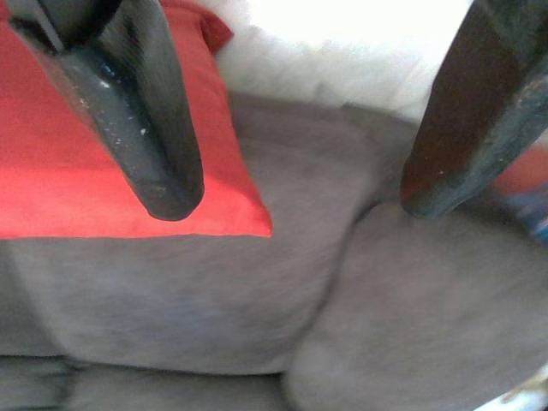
From the camera's point of view, is point (233,378) or point (282,24) farther away?
1: point (282,24) 2: point (233,378)
-> 2
camera to point (448,254) distance pls
1: 56.4 centimetres 2: 36.8 centimetres
-> 2
Estimate how far from the lens point (474,169) is.
1: 13.3 centimetres 2: 7.1 centimetres 3: 3.8 centimetres
-> 2
From the camera, how far is point (510,133)?
1: 4.2 centimetres 2: 6.2 centimetres
-> 2
From the camera, how far is point (75,366)?
1: 82.9 centimetres 2: 135.5 centimetres 3: 221.5 centimetres
-> 1
distance from point (282,24) to point (233,378)?
1: 38.1 centimetres 2: 79.5 centimetres
-> 2
